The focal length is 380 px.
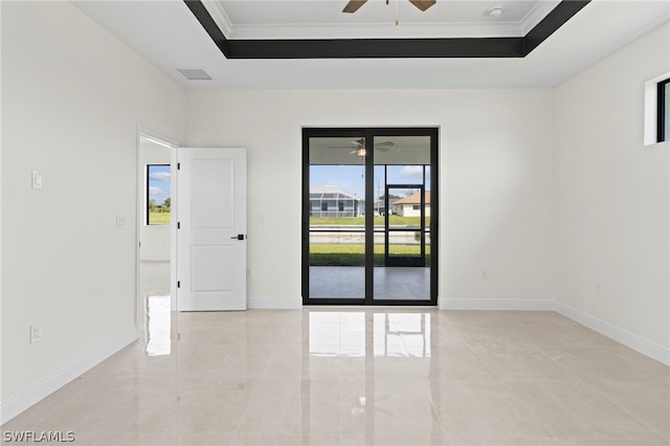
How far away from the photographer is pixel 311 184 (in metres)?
5.11

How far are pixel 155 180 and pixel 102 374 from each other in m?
7.03

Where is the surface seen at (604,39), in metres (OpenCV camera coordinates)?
(2.42, -1.65, 3.45)

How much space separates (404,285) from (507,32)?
328 centimetres

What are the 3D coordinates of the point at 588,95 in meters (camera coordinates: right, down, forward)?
(2.76, -1.38, 4.17)

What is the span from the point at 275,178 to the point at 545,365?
140 inches

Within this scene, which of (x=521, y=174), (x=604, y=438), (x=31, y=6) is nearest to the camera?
(x=604, y=438)

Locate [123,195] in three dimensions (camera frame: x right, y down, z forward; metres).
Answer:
(-1.98, -0.26, 3.59)

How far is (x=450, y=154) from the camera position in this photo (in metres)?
4.93

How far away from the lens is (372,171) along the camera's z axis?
16.6ft

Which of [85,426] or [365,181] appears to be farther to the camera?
[365,181]

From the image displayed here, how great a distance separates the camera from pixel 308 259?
511cm

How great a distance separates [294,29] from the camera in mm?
3877

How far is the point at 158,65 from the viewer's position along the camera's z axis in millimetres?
4070

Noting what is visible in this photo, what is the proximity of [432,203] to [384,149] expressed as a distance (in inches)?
37.9

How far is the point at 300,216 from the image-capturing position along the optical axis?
16.4ft

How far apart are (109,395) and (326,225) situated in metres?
3.11

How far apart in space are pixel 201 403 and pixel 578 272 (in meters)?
4.19

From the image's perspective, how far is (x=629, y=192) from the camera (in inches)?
142

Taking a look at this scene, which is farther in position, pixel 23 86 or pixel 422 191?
pixel 422 191

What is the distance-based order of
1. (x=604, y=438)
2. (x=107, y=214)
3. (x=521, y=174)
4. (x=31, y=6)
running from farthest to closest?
1. (x=521, y=174)
2. (x=107, y=214)
3. (x=31, y=6)
4. (x=604, y=438)

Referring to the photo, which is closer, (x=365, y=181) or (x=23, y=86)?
(x=23, y=86)

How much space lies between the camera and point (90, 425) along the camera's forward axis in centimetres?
224
